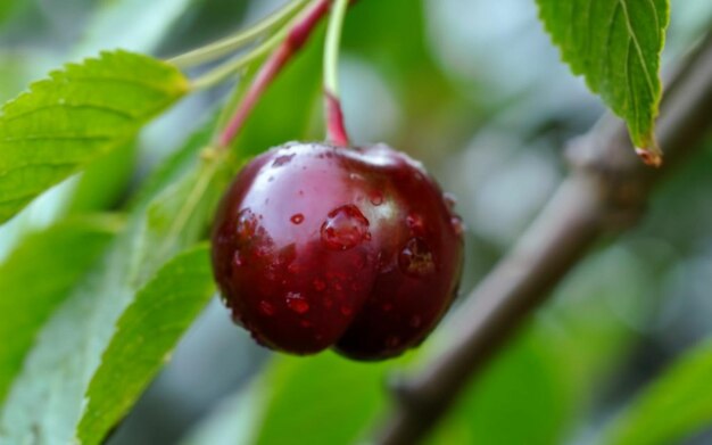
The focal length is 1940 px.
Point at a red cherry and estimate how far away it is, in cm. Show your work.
Pixel: (338, 250)
Endpoints: (213, 235), (461, 266)
Size in pixels = √((461 - 213)² + (266 - 235)²) = 250 px
Actual size ≈ 2.2 cm
Depth = focal length · actual size / size in pixels = 1940 · 2.2 / 250 = 17.1 cm
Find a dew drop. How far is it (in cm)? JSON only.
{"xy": [345, 228], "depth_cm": 16.8}
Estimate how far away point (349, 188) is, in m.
0.169
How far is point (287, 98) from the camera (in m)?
0.250
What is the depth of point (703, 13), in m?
0.234
